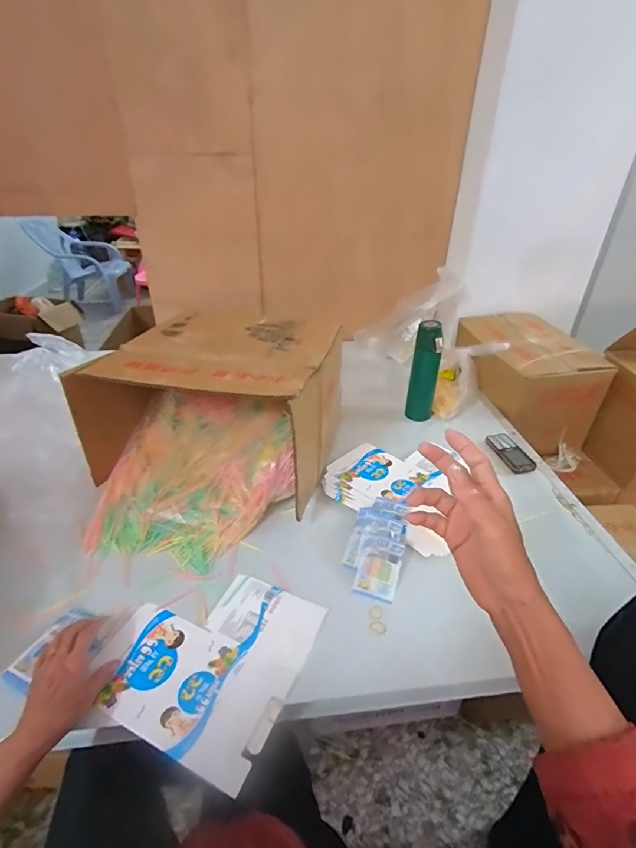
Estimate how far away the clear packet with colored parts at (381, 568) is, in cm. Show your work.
Endpoints: (383, 533), (371, 599)
Physical size: about 10.6 cm
Size in the image = sqrt((383 - 371)^2 + (599 - 533)^2) = 67 px
Focal length: about 420 px
Depth = focal length * physical size / size in the image = 420 * 10.6 / 67 = 66.4 cm
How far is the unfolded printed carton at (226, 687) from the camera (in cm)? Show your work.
Endpoints: (257, 579), (168, 757)
Physical size: about 27.4 cm
Size in the image = sqrt((257 - 168)^2 + (757 - 579)^2) = 199 px
Depth = focal length * physical size / size in the image = 420 * 27.4 / 199 = 57.8 cm
